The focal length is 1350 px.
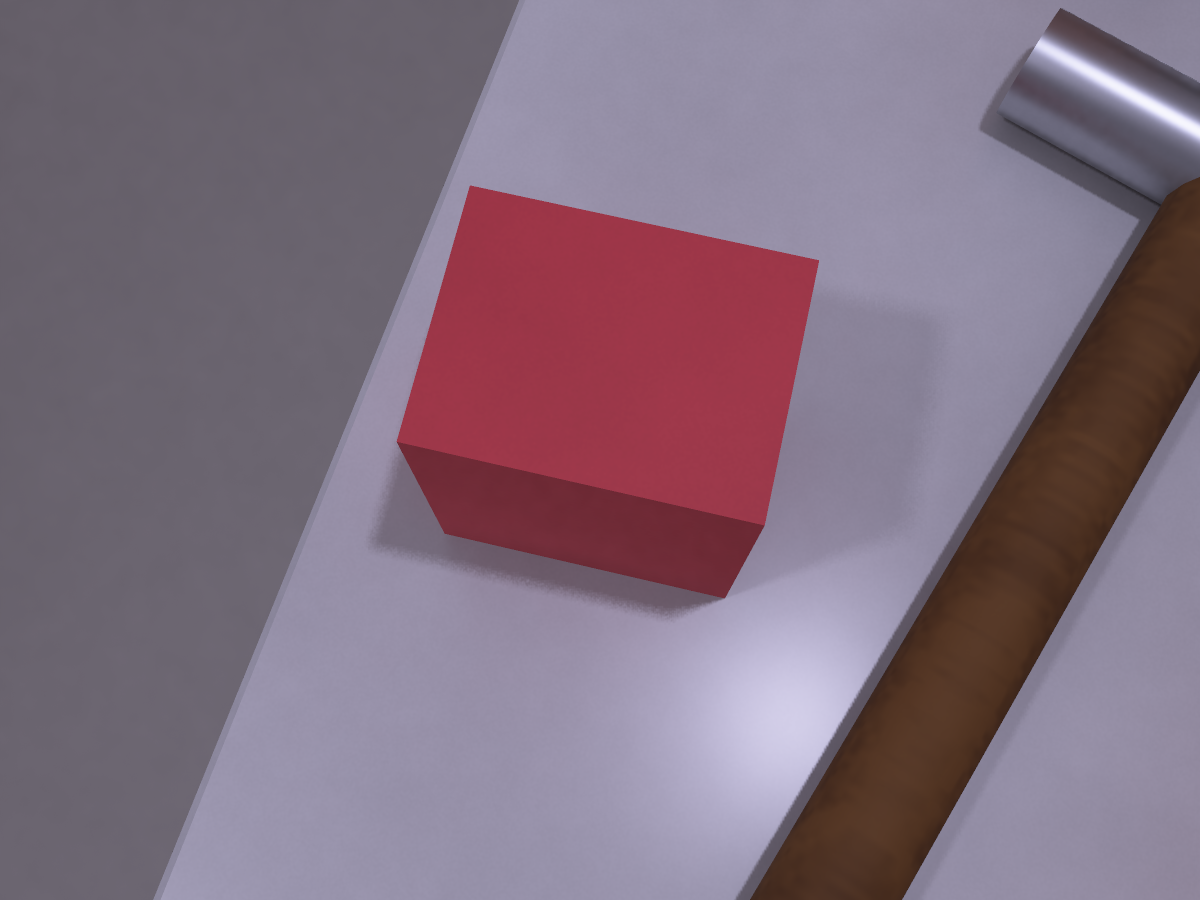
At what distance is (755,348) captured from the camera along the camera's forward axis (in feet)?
0.76

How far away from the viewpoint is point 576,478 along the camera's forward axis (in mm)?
225

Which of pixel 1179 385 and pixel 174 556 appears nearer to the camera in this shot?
pixel 1179 385

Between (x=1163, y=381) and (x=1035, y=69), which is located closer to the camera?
(x=1163, y=381)

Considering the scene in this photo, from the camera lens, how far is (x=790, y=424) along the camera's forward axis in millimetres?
304

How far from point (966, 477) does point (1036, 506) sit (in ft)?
0.09

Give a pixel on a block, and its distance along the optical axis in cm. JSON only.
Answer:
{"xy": [606, 390], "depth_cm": 22.9}

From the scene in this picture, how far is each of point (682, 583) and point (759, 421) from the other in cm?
7.0

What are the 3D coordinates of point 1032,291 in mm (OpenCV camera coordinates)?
(100, -37, 313)

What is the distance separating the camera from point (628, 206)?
31.9 centimetres

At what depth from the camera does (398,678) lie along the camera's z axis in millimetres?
289

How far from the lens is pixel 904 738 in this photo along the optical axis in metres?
0.26

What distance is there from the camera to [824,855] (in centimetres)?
25.6

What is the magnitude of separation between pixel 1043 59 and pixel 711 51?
78mm

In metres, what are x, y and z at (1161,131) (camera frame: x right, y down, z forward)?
(0.124, -0.070, 0.297)

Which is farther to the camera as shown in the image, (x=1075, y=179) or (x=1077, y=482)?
(x=1075, y=179)

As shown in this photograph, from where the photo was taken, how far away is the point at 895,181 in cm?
32.0

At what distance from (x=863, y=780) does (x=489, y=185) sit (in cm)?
16.0
